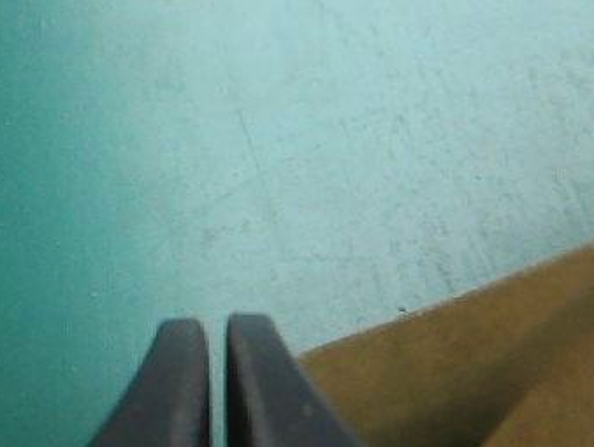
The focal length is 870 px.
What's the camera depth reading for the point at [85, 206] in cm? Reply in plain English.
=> Looks like 38.5 centimetres.
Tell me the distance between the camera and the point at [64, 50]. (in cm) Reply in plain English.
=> Close to 40.7 centimetres.
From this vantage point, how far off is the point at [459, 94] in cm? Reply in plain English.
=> I'd say 42.5 centimetres.
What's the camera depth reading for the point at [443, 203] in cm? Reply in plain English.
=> It's about 40.9 centimetres away.
